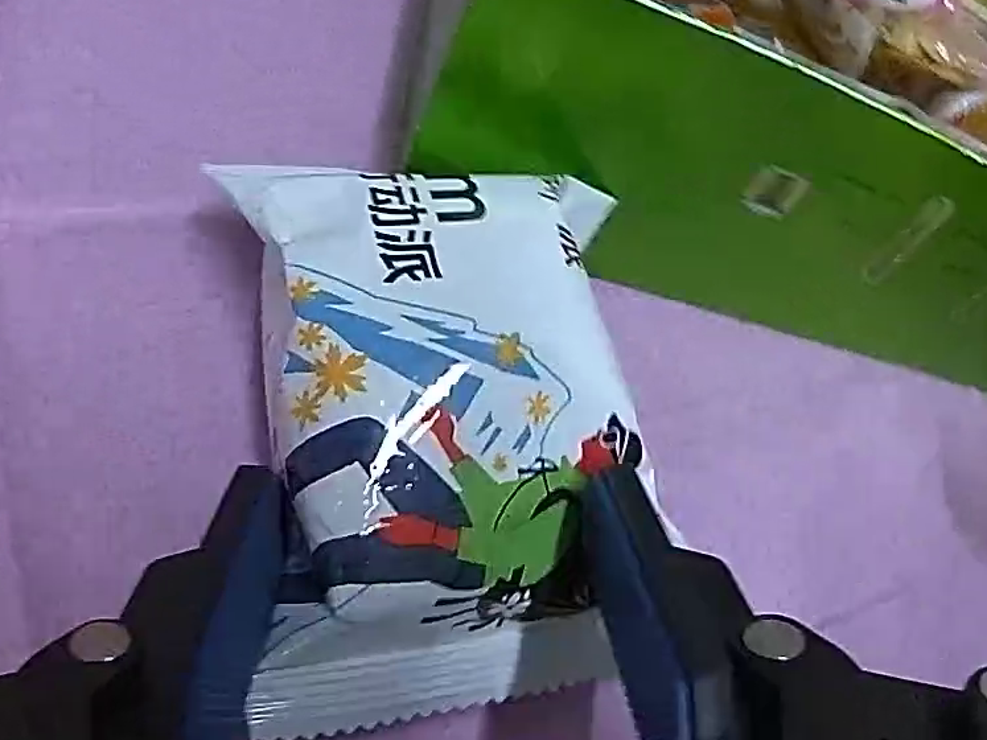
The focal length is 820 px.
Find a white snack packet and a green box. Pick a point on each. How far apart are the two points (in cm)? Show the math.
White snack packet: at (443, 383), depth ≈ 11.3 cm
Green box: at (780, 198), depth ≈ 15.6 cm
Gap across the image ≈ 7.6 cm
Depth gap = 15.6 - 11.3 = 4.3 cm
Total distance = √(gap across the image² + depth gap²) = √(7.6² + 4.3²) = 8.7 cm
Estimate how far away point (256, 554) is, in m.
0.097
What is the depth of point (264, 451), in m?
0.134
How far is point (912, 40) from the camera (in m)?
0.179
